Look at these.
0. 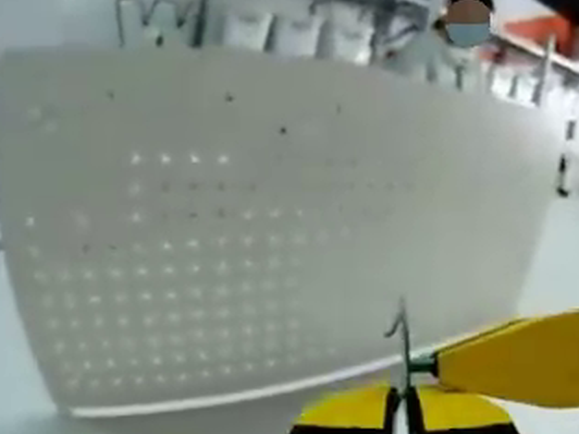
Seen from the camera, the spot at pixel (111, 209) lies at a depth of 13 in.
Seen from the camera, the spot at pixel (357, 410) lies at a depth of 3 in.
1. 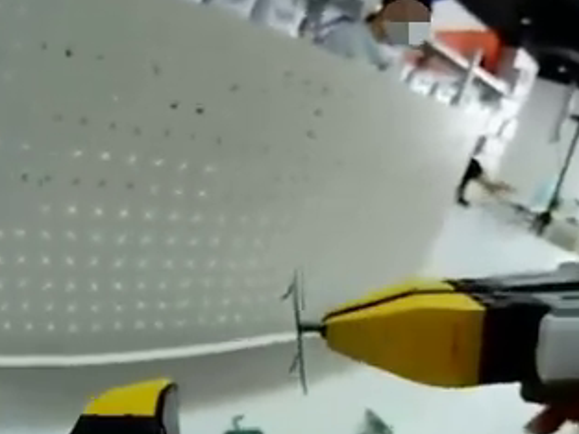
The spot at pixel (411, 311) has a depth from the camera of 4 in.
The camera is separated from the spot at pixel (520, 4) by 120 in.
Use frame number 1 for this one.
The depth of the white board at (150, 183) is 14 in.
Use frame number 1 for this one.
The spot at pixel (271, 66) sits 14 in from the camera.
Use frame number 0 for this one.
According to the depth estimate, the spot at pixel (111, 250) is 13 in from the camera.
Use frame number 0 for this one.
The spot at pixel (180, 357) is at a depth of 15 in.
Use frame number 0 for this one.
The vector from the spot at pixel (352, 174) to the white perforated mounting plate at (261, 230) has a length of 4 in.
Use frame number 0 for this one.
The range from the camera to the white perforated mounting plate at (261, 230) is 15 in.
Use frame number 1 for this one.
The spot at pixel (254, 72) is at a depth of 14 in.
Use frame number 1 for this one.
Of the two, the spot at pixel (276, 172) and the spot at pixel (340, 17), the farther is the spot at pixel (340, 17).
